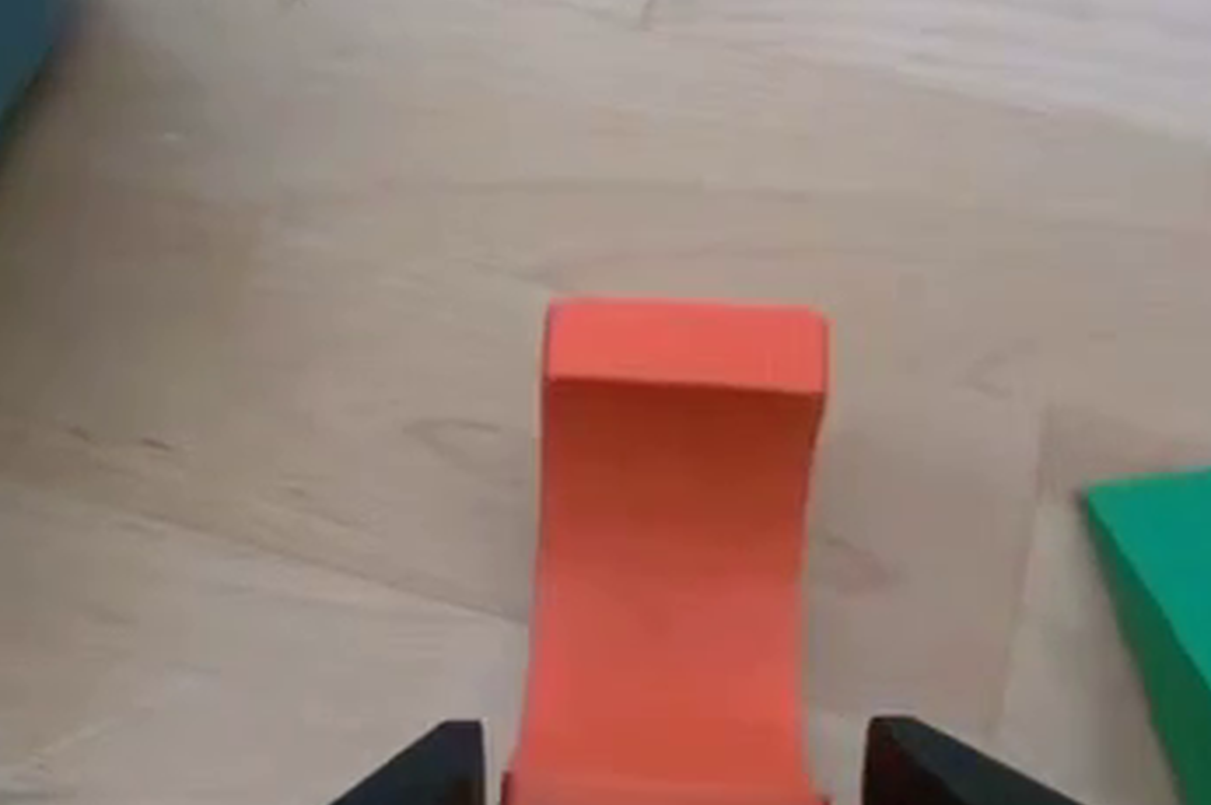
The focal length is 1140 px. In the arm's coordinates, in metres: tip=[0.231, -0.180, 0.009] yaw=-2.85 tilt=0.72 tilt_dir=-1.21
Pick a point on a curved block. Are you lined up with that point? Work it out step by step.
Curved block: pixel (670, 600)
Spot straight below the gripper: (668, 765)
Offset right in the picture ~ 0.002 m
Offset up in the picture ~ 0.019 m
Picture right, in the arm's axes = (cos(yaw), sin(yaw)) = (cos(-2.85), sin(-2.85)) = (-0.958, -0.287)
Picture up, in the arm's axes = (-sin(yaw), cos(yaw)) = (0.287, -0.958)
Move = offset right * picture right + offset up * picture up = 0.002 * (-0.958, -0.287) + 0.019 * (0.287, -0.958) = (0.004, -0.019) m
New position = tip + move = (0.231, -0.180) + (0.004, -0.019) = (0.235, -0.199) m
Distance to move = sqrt(0.004**2 + (-0.019)**2) = 0.019 m
Lined up (within 0.02 m)? 0.019 < 0.02, so yes
